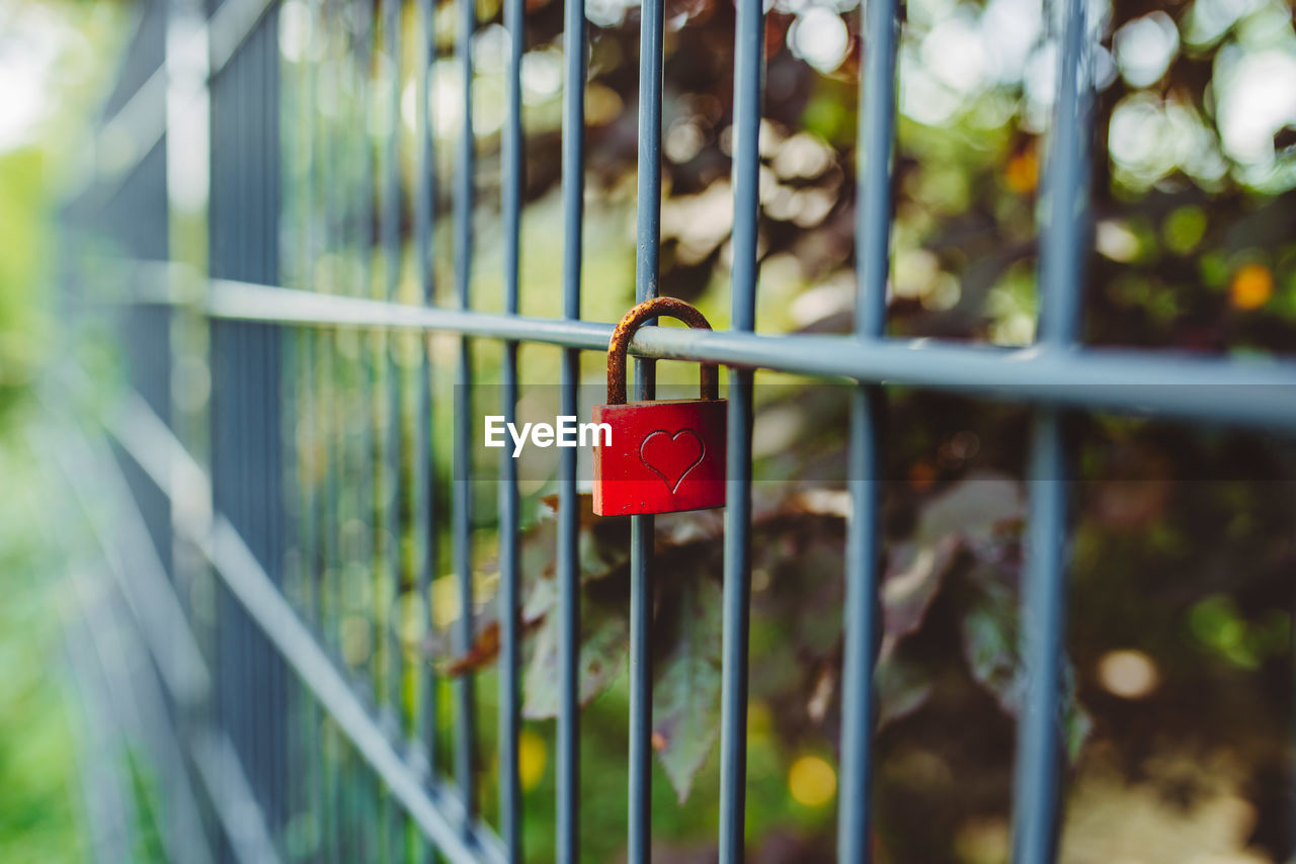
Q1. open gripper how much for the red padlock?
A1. 3.6 cm

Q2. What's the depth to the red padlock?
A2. 37.9 cm

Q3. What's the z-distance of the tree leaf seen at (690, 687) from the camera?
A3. 42.7 cm

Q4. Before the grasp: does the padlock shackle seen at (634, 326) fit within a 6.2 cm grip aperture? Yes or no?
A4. yes

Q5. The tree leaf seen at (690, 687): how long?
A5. 7.1 cm

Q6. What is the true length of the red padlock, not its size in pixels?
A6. 6.0 cm

